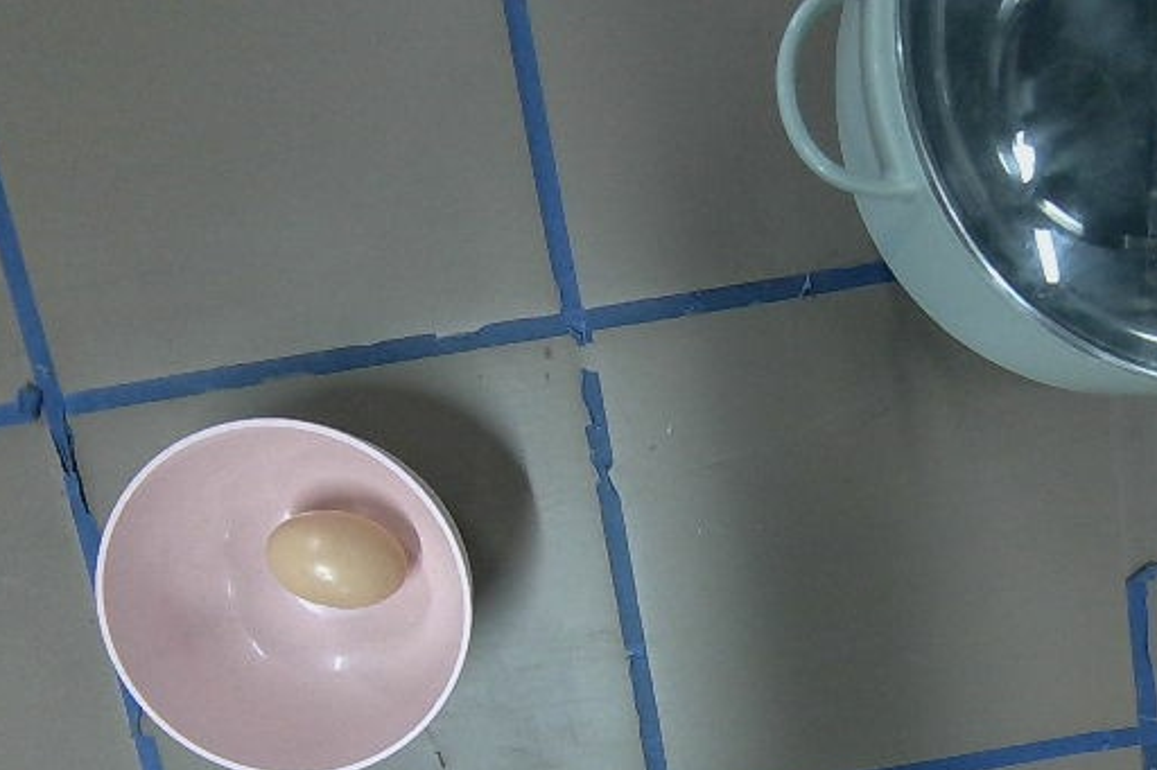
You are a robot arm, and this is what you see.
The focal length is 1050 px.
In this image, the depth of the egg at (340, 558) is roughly 18 inches.
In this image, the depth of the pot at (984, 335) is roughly 15 inches.
